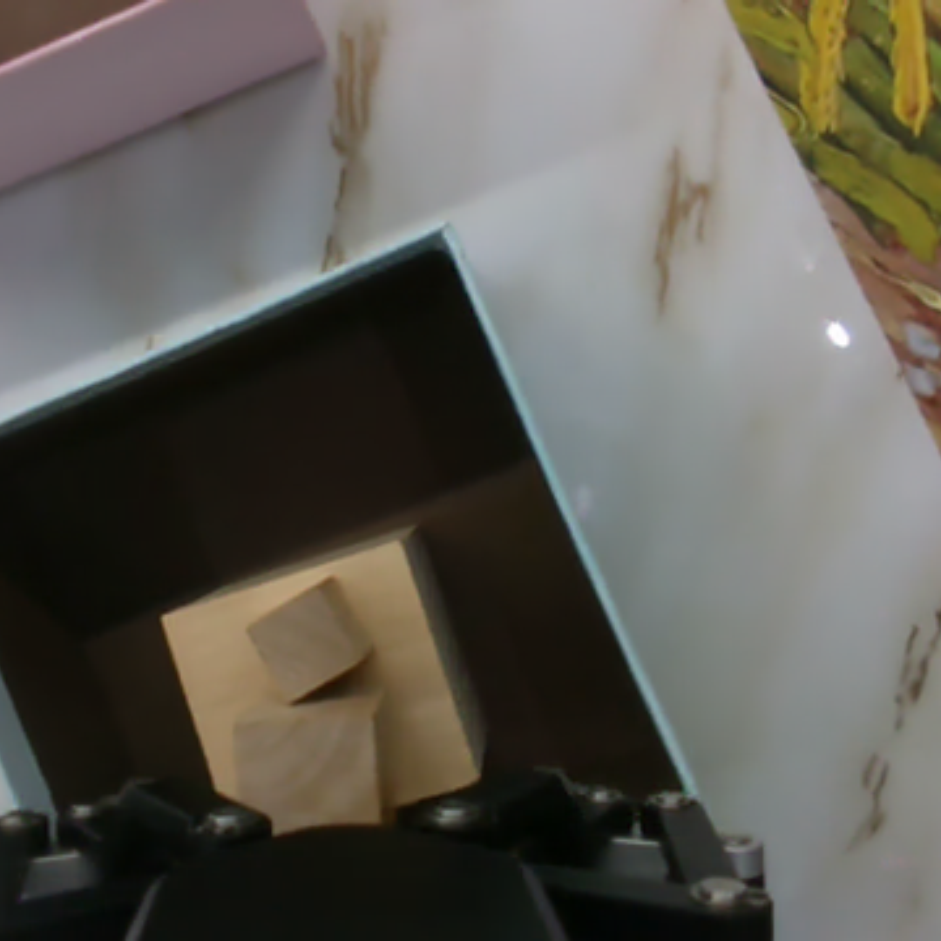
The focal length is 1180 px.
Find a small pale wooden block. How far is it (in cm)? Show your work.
Pixel: (307, 746)
Edges: (239, 773), (376, 758)
Apparent size = sqrt((376 - 239)^2 + (773 - 758)^2) = 138 px
Real size ≈ 2.9 cm
Depth = focal length * real size / apparent size = 1180 * 2.9 / 138 = 24.8 cm
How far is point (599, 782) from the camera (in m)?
0.323
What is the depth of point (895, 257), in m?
0.313
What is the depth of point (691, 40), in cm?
31.8
